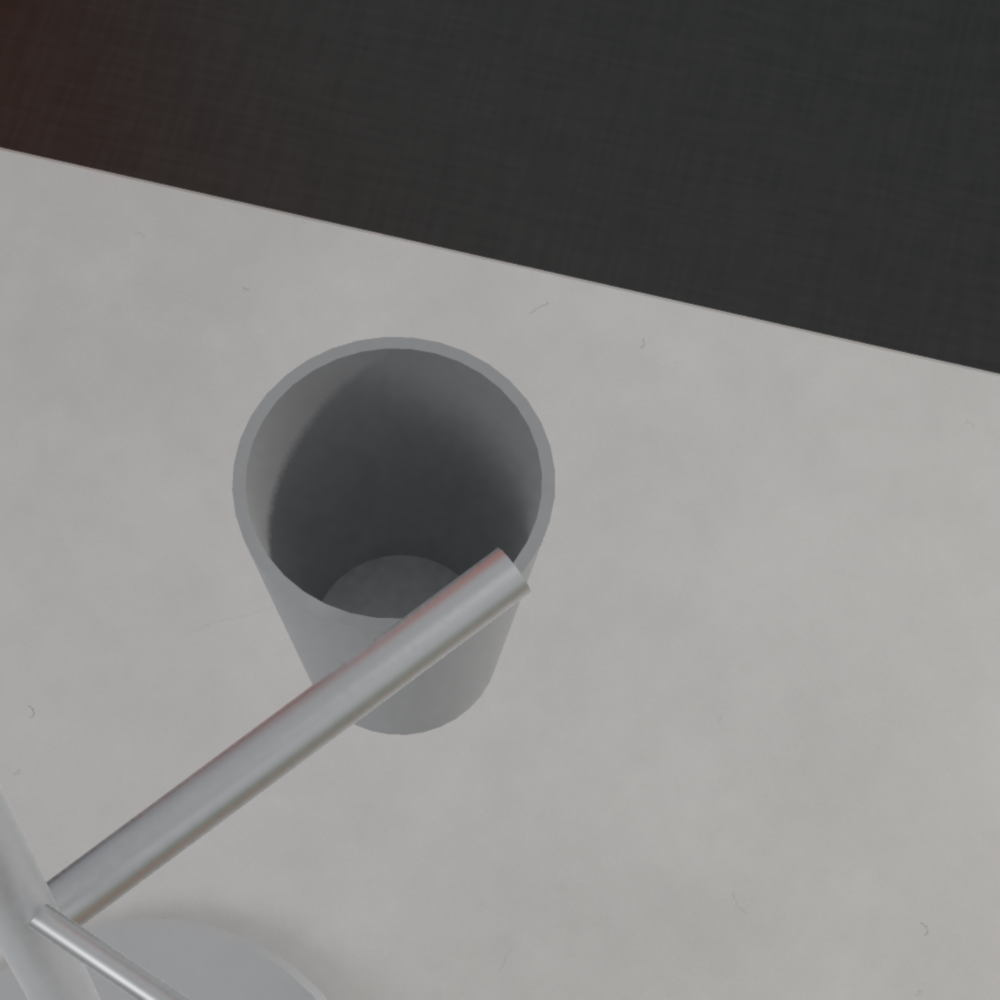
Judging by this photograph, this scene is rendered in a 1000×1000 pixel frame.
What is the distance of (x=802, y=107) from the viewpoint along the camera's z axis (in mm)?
1731

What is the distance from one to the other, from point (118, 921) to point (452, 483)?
0.753 feet

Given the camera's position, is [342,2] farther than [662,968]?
Yes

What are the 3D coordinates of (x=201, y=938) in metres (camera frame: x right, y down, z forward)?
(-0.090, 0.132, 0.845)

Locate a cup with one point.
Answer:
[391, 505]

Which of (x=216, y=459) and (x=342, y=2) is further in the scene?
(x=342, y=2)

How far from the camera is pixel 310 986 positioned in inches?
33.14

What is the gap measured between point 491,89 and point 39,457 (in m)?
0.856

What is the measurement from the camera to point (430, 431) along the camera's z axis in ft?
2.220

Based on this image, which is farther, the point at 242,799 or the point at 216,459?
the point at 216,459

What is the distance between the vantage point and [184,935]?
2.774 ft

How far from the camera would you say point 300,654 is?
68.6 centimetres

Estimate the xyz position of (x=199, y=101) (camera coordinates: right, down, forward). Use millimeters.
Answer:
(-185, -245, 1725)

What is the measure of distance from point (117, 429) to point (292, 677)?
0.106m

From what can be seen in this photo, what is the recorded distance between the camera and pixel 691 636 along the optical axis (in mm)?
902

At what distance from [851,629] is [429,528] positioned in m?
0.231

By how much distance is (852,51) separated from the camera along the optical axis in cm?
174.8

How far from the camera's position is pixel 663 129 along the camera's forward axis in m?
1.723
